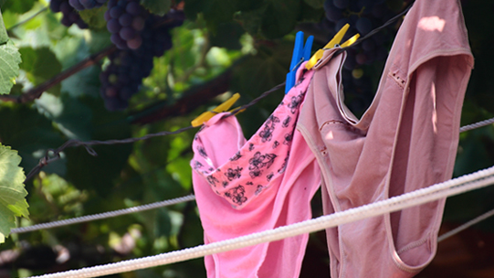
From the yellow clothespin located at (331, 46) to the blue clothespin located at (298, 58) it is 6.9 cm.
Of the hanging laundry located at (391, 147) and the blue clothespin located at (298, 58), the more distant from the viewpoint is the blue clothespin.
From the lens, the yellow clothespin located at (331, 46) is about 107.9 cm away.
